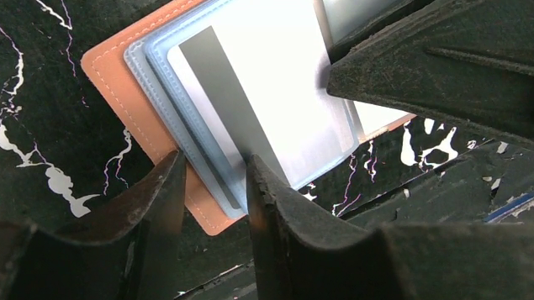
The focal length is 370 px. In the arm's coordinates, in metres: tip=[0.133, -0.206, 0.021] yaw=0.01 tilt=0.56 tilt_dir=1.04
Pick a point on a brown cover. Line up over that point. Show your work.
Brown cover: pixel (103, 64)
Spot straight below the gripper: (213, 159)
Gap right in the image ≈ -0.039 m
Gap up in the image ≈ 0.041 m
Image right, in the arm's axes = (cos(yaw), sin(yaw)) = (cos(0.01), sin(0.01)) = (1.000, 0.010)
Image up, in the arm's axes = (-sin(yaw), cos(yaw)) = (-0.010, 1.000)
Move = gap right * image right + gap up * image up = -0.039 * (1.000, 0.010) + 0.041 * (-0.010, 1.000) = (-0.039, 0.041) m
Goal = tip + move = (0.133, -0.206) + (-0.039, 0.041) = (0.094, -0.165) m
Length of the move = sqrt((-0.039)^2 + 0.041^2) = 0.057 m
Lined up before the move (within 0.02 m)? 0.057 >= 0.02, so no
